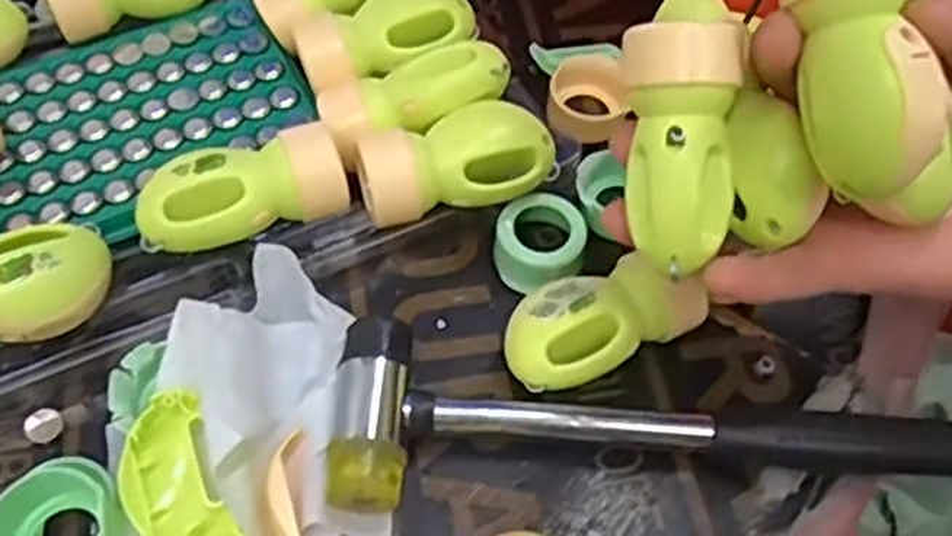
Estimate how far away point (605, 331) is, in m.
0.305
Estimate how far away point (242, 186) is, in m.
0.306
